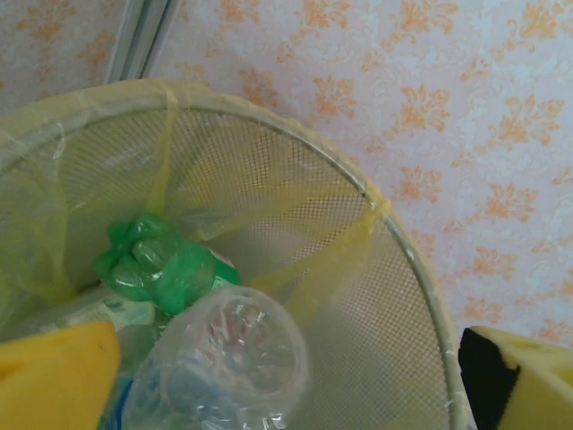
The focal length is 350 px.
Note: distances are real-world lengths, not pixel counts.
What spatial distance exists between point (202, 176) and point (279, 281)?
0.122m

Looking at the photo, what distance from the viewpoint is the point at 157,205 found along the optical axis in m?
0.259

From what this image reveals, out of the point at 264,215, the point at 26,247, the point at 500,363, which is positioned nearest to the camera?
the point at 500,363

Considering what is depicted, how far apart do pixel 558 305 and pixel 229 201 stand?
437 mm

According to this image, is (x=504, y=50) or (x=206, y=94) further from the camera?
(x=504, y=50)

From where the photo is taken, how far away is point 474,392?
0.282 ft

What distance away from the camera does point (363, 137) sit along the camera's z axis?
0.407 meters

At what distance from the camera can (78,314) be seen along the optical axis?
252 millimetres

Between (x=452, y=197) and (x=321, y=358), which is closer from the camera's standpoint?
(x=321, y=358)

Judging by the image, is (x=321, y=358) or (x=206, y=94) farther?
(x=321, y=358)

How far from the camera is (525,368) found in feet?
0.223

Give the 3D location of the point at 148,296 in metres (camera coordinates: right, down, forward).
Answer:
(-0.101, 0.061, 0.264)

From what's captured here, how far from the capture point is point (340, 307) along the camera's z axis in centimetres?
27.5

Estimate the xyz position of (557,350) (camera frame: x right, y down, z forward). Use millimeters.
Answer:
(58, 29, 74)

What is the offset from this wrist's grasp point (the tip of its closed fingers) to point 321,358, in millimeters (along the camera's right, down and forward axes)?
(32, 84, 197)

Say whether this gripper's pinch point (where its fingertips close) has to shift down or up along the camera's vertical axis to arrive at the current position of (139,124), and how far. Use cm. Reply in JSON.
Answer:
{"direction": "up", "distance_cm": 8.0}

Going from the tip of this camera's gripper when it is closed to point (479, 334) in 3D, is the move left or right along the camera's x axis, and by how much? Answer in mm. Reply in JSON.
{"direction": "right", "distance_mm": 46}

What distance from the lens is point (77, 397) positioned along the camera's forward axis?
0.259 feet

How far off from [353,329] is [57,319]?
213mm

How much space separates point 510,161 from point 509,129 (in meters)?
0.036

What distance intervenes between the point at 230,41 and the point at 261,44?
40 millimetres

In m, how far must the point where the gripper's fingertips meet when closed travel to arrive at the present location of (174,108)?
0.138

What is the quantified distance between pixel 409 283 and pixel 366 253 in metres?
0.035

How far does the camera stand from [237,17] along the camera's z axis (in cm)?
37.9

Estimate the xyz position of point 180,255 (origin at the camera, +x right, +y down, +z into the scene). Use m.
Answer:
(-0.079, 0.031, 0.273)

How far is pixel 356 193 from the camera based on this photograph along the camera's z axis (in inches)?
9.42

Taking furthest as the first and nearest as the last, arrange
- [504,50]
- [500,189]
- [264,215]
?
[500,189], [504,50], [264,215]
